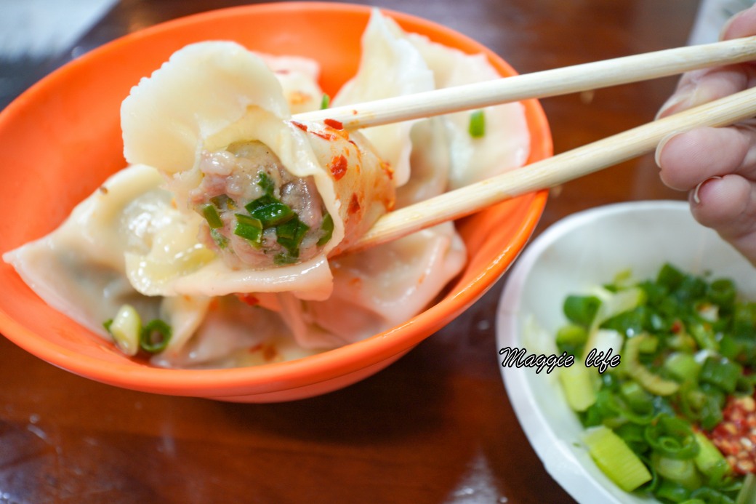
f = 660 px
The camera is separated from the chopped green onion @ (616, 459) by seven inches.
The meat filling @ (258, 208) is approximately one inch in width.
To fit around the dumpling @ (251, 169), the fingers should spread two inches.
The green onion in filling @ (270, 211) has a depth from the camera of six inches.
